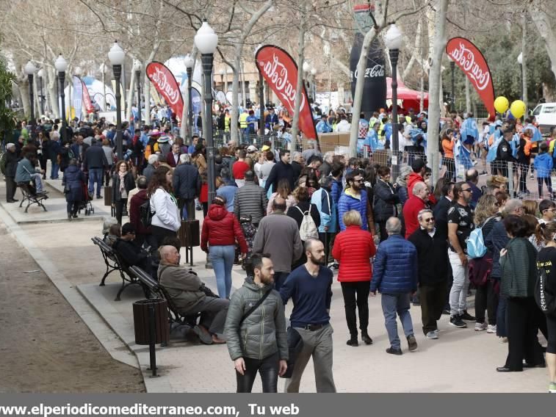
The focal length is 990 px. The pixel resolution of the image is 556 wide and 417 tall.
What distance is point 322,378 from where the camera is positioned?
8540 mm

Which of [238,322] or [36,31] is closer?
[238,322]

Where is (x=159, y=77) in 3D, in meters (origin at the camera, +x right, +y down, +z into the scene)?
(-3.89, -4.29, 32.46)

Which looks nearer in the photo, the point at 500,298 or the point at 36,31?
the point at 500,298

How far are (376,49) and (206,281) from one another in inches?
816

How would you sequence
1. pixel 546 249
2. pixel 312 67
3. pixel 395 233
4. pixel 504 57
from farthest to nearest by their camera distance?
pixel 312 67, pixel 504 57, pixel 395 233, pixel 546 249

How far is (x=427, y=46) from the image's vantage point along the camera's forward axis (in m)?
52.0

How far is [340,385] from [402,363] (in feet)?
3.42

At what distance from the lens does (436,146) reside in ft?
63.5

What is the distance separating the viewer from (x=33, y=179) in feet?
88.3

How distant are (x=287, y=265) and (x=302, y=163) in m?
6.67

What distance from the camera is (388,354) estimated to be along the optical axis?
11.1 m

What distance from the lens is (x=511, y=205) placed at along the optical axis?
11.3 metres

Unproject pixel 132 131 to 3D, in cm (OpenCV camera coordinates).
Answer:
(-583, -310, 3977)

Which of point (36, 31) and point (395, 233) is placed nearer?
point (395, 233)

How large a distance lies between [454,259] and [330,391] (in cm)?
414

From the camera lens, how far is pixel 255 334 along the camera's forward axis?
763cm

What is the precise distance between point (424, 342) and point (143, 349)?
328cm

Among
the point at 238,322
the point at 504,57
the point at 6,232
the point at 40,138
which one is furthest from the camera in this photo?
the point at 504,57

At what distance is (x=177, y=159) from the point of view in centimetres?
2412

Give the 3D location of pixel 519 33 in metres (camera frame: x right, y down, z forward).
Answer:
(13.21, -9.57, 54.32)

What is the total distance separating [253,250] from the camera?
40.8 feet

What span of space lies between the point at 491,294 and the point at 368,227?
350 centimetres
